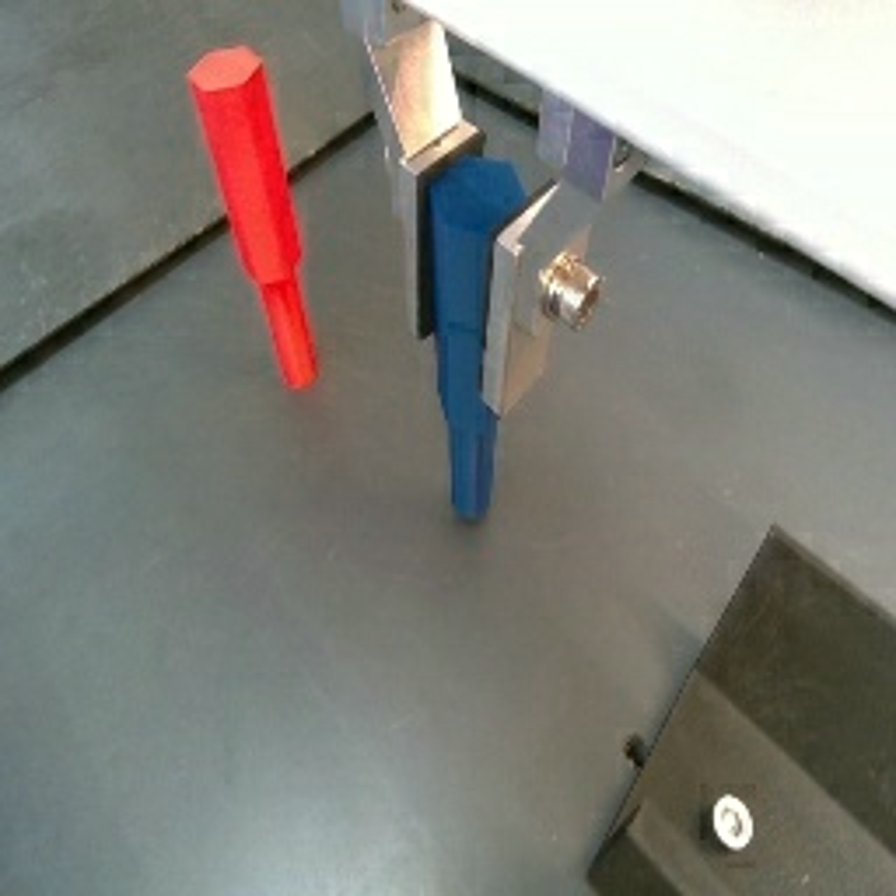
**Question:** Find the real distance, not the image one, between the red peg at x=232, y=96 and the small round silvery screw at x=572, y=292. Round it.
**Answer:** 12 centimetres.

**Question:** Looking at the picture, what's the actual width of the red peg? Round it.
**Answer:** 2 centimetres.

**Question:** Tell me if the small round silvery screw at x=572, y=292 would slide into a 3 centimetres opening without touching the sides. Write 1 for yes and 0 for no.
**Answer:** 1

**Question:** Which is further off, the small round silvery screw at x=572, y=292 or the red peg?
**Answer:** The red peg.

